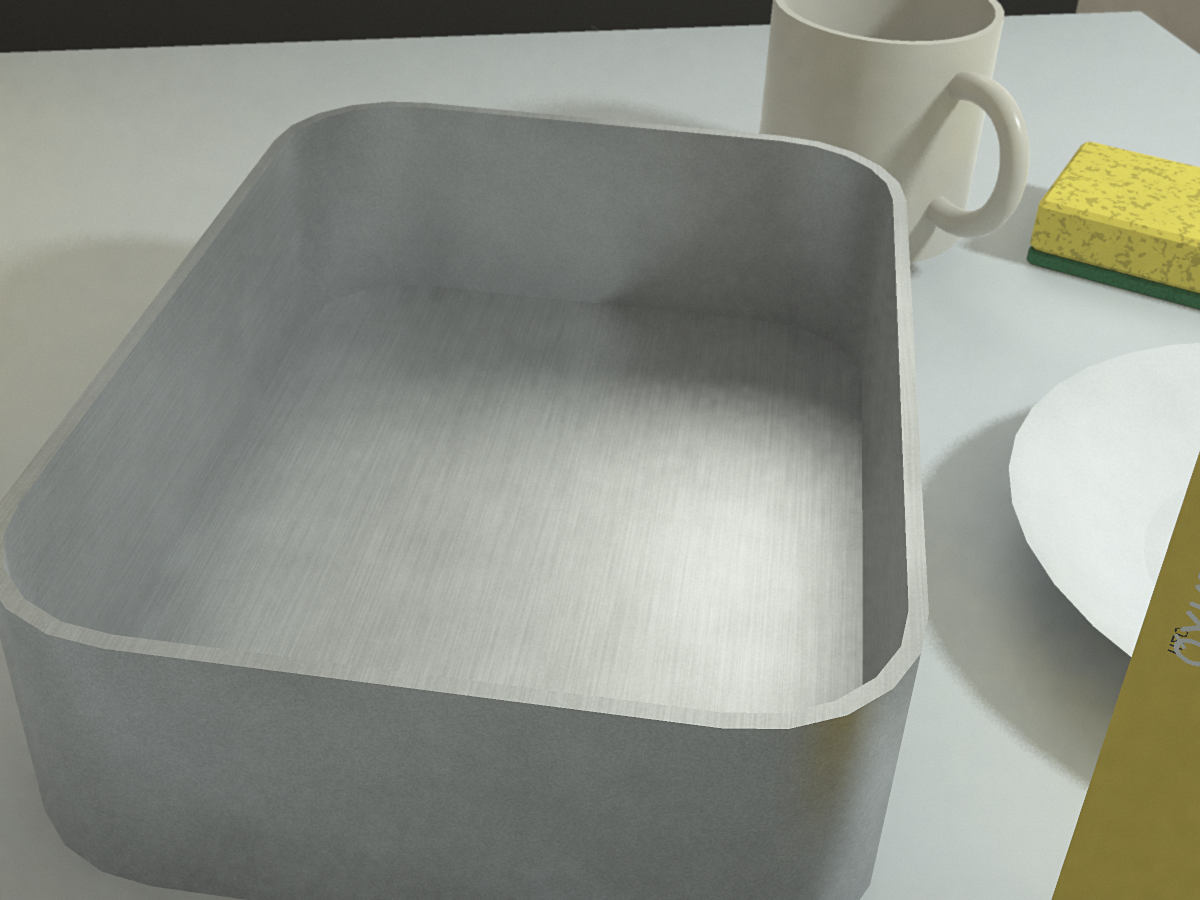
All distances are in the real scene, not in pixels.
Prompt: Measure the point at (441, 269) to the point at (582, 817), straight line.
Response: 27.8 centimetres

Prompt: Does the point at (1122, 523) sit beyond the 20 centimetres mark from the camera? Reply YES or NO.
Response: YES

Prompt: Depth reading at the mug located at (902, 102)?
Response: 53.4 centimetres

